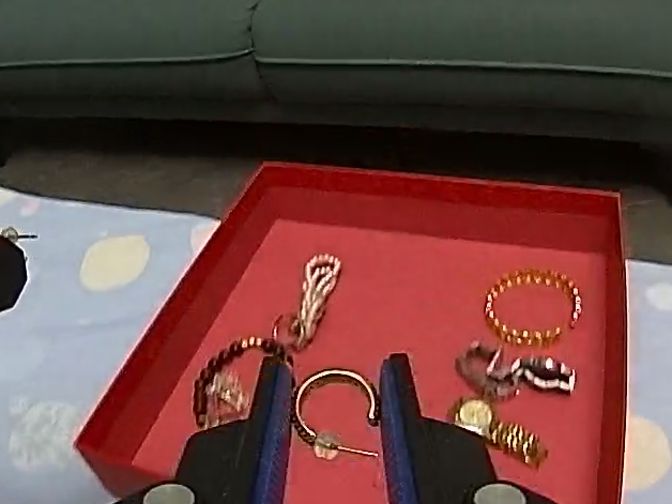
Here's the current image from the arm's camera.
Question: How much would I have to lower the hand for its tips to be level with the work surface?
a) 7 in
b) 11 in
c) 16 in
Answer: a

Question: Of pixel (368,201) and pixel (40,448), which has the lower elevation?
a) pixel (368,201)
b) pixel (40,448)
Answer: b

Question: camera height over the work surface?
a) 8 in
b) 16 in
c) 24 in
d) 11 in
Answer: d

